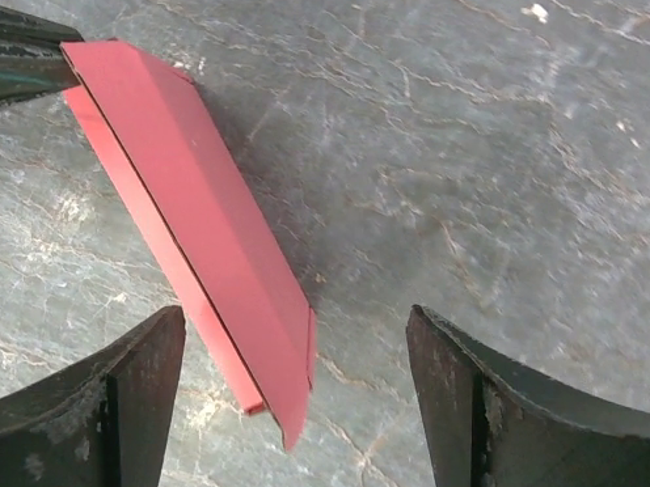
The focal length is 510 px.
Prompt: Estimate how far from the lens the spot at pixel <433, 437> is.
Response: From the lens, the spot at pixel <433, 437> is about 0.124 metres away.

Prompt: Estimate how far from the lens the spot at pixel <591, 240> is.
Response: From the lens, the spot at pixel <591, 240> is about 0.250 metres away.

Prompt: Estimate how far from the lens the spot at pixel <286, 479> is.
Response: From the lens, the spot at pixel <286, 479> is about 0.267 metres away.

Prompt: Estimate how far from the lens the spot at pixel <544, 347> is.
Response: From the lens, the spot at pixel <544, 347> is about 0.259 metres away.

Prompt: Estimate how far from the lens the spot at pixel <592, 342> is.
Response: From the lens, the spot at pixel <592, 342> is about 0.260 metres away.

